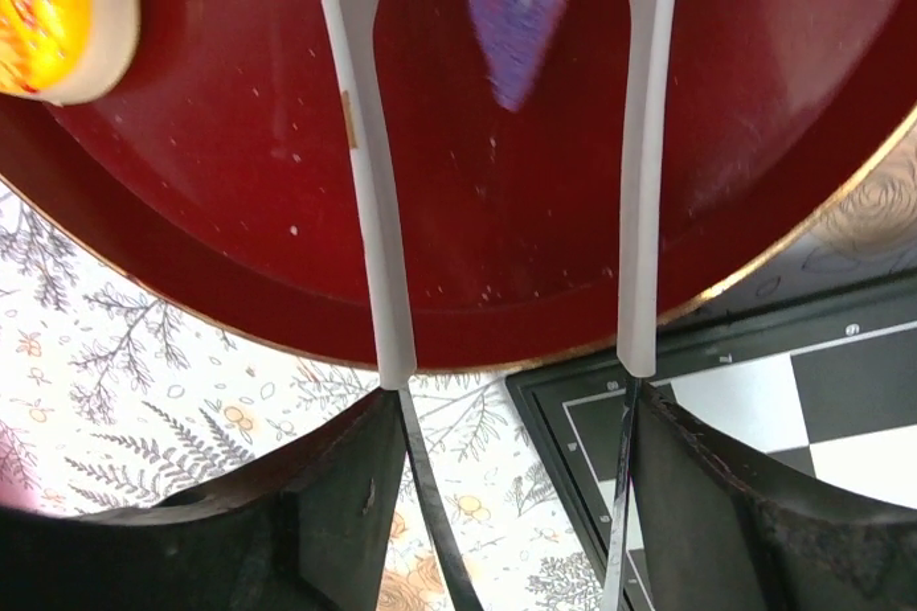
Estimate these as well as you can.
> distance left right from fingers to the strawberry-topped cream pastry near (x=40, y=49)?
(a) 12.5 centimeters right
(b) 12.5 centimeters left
b
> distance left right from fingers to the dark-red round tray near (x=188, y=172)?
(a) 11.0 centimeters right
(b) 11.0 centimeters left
b
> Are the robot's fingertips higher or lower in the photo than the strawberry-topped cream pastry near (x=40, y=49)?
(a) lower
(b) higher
a
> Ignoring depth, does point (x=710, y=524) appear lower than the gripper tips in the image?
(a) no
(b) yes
b
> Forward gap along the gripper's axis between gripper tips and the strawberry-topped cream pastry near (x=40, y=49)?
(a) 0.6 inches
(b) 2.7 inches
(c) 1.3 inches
b
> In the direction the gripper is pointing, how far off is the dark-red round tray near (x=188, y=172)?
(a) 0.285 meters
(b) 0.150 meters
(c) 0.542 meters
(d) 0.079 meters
d
